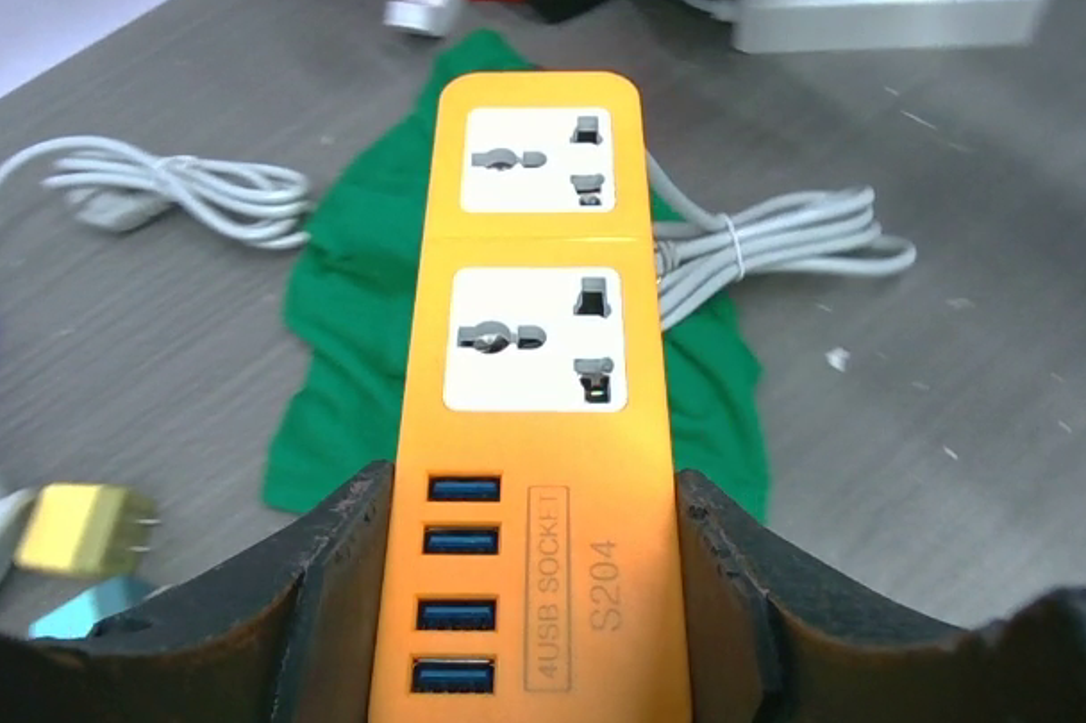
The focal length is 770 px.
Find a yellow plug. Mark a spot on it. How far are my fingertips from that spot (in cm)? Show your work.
Where the fingertips would meet: pixel (529, 481), depth ≈ 14.9 cm
Yellow plug: pixel (86, 527), depth ≈ 34.7 cm
Ahead = object depth - fingertip depth = 34.7 - 14.9 = 19.8 cm
Right of the fingertips ≈ -20.4 cm
Down from the fingertips ≈ 4.5 cm
Distance = √(ahead² + right² + down²) = √(19.8² + (-20.4)² + 4.5²) = 28.8 cm
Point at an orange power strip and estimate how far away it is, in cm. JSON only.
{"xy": [534, 438], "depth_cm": 13.8}
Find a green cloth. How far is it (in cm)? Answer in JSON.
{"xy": [349, 366], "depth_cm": 38.3}
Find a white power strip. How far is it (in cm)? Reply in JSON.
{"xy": [893, 0], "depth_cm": 40.7}
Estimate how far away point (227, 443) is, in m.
0.39
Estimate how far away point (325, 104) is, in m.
0.48
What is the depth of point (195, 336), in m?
0.42
